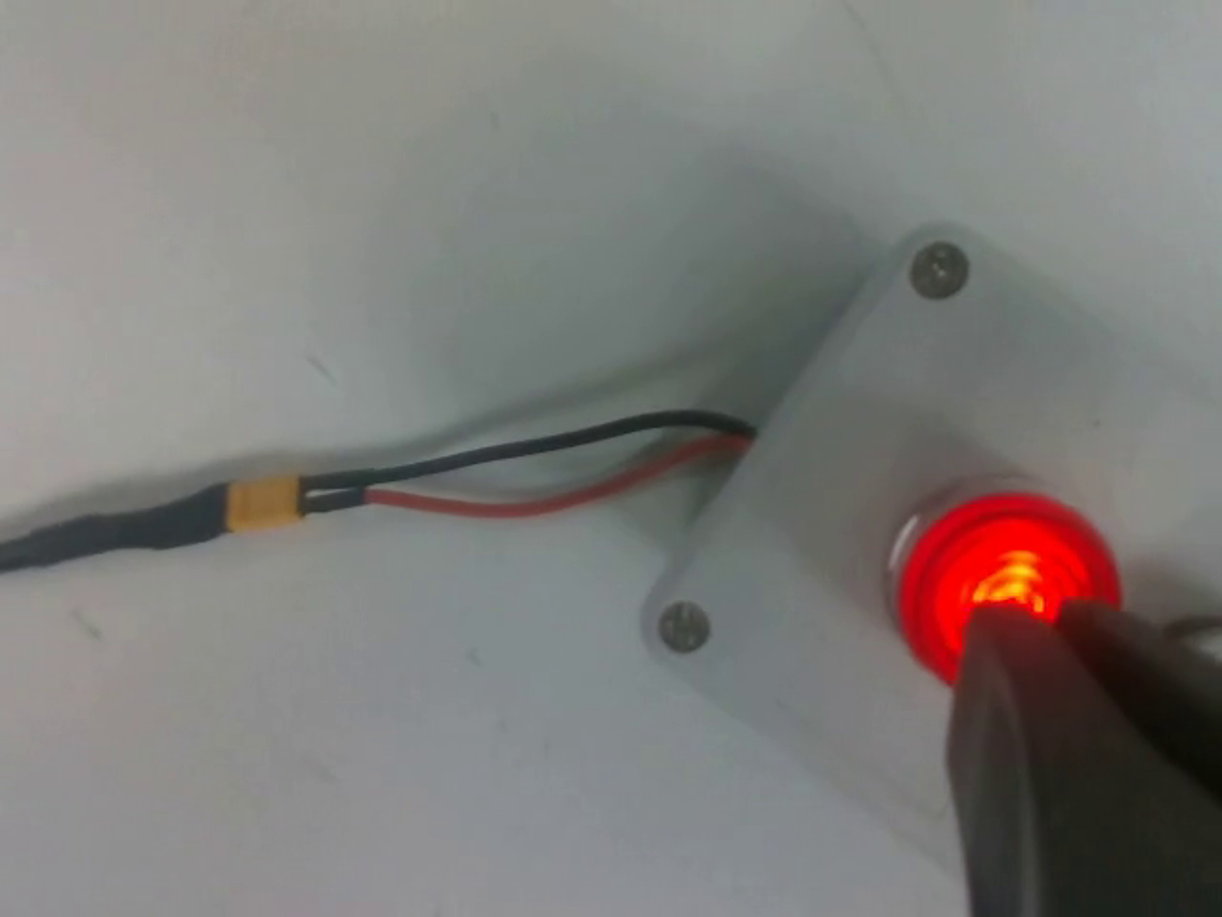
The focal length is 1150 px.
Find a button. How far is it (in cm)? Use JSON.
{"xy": [995, 566], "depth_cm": 14.5}
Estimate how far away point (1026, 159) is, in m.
0.218
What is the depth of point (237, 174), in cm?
24.7
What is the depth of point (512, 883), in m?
0.246
